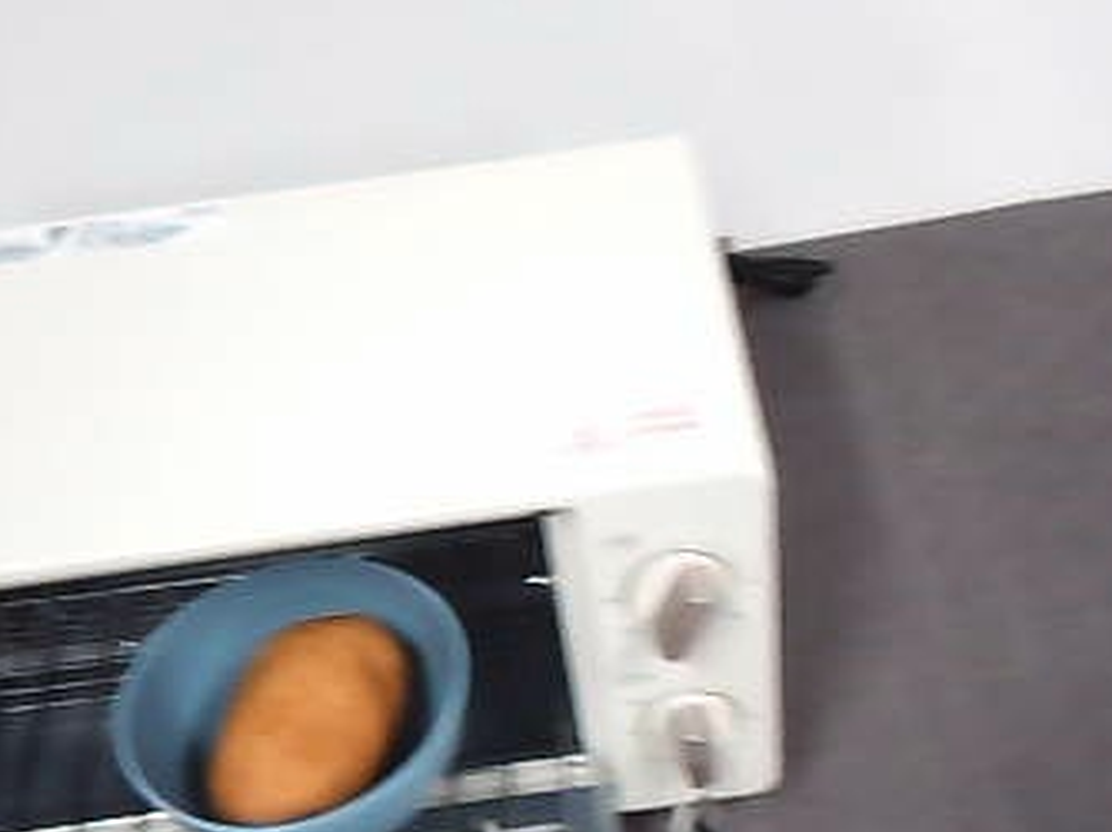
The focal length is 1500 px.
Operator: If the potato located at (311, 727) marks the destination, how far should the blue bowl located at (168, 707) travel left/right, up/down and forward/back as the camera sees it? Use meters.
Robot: 0.058 m to the right; 0.004 m down; 0.033 m back.
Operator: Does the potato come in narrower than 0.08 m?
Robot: Yes.
